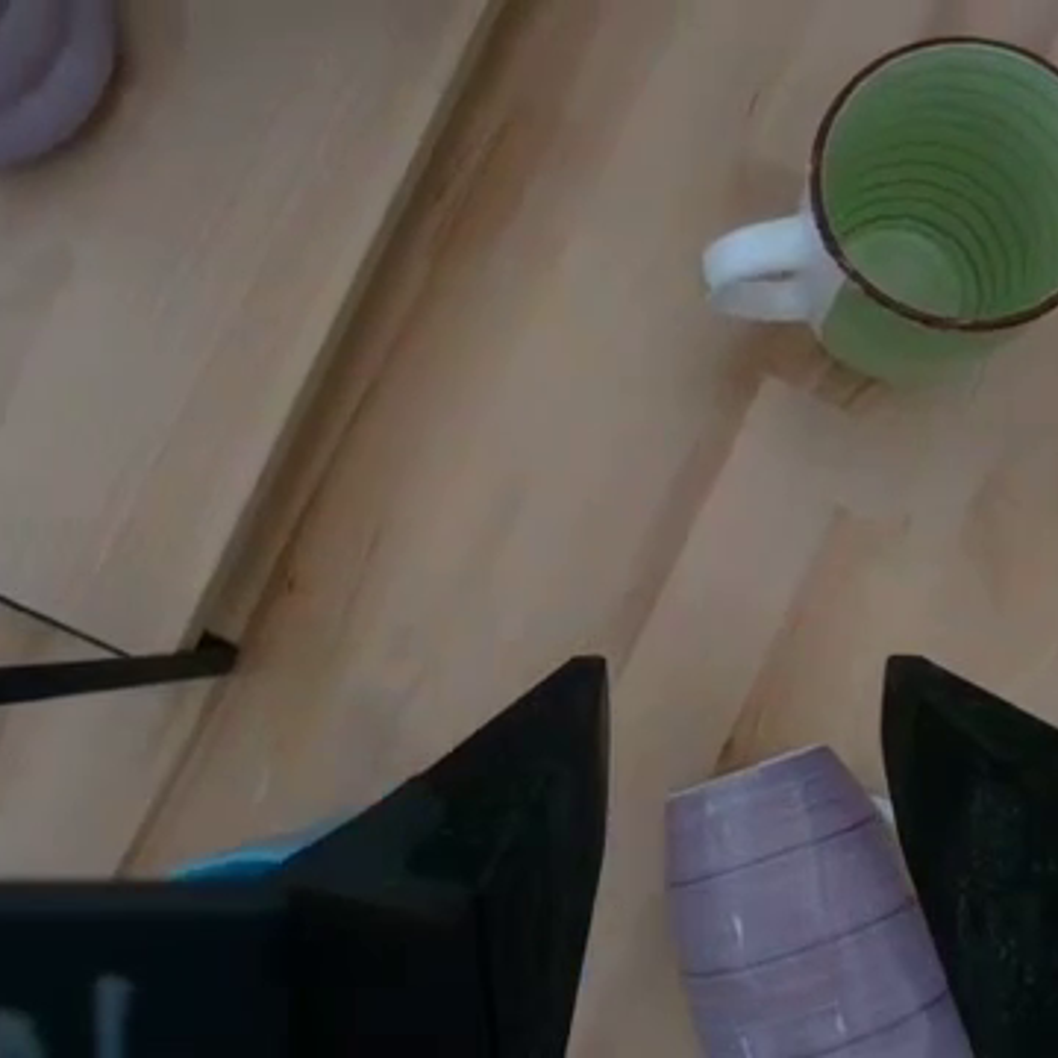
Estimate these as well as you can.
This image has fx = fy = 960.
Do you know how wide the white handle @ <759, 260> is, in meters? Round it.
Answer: about 0.03 meters
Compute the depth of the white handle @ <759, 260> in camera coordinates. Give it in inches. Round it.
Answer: about 11 inches
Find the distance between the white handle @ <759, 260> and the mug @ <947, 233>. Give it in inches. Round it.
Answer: about 4 inches
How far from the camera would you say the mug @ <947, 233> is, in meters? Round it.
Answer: about 0.35 meters
